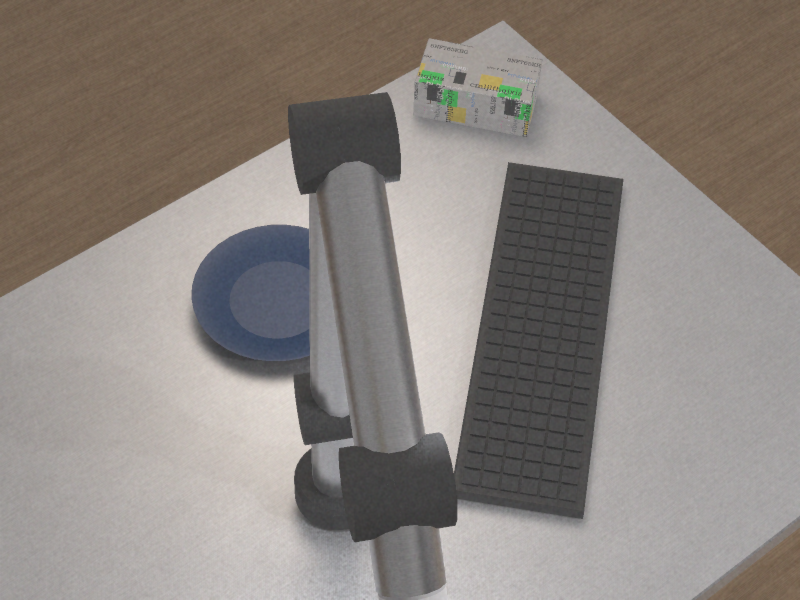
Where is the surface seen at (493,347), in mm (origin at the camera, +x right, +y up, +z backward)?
(96, -49, -1716)

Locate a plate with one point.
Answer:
[257, 293]

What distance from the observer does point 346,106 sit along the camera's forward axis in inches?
45.59

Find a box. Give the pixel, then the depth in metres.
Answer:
(477, 87), 1.882 metres

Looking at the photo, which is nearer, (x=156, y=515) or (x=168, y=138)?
(x=156, y=515)

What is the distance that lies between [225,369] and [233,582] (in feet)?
0.796

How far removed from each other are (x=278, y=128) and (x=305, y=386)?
4.975 feet

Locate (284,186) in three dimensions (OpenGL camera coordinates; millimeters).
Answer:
(-129, 126, -1861)

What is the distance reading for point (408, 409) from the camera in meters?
1.124

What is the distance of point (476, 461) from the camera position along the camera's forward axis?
1.633m

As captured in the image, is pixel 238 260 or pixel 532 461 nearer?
pixel 532 461

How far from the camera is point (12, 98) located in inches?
116.56

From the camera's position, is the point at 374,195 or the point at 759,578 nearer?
the point at 374,195

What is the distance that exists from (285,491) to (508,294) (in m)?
0.324

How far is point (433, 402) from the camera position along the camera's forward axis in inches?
66.67

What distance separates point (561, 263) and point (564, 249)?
2.0 cm

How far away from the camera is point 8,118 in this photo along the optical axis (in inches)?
115.42

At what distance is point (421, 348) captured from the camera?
1.733 metres

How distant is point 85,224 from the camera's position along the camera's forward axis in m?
2.793
